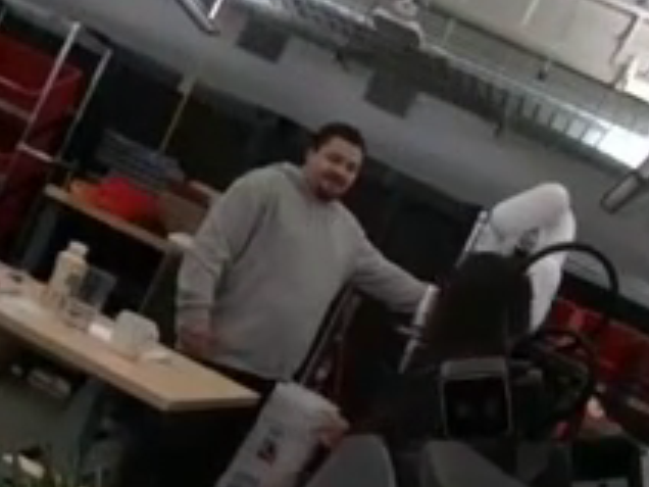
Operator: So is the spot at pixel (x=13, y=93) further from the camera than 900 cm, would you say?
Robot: No.
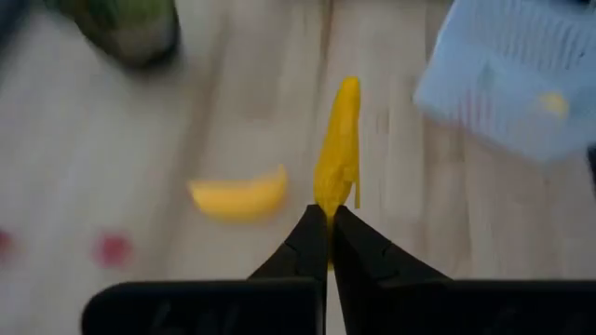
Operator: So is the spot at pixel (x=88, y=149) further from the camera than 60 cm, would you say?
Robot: No.
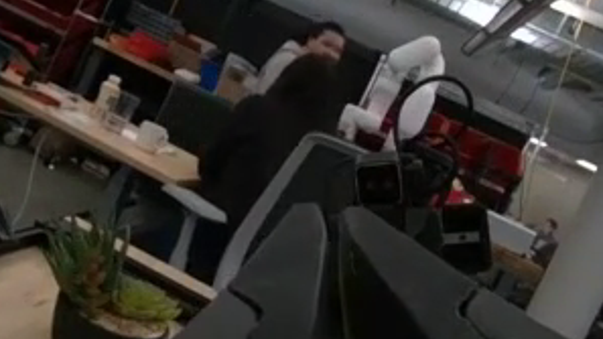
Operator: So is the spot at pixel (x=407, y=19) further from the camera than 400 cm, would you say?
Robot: Yes.
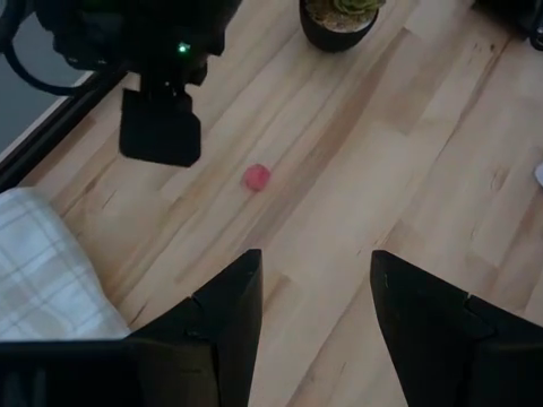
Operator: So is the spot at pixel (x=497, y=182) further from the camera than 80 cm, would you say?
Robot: No.
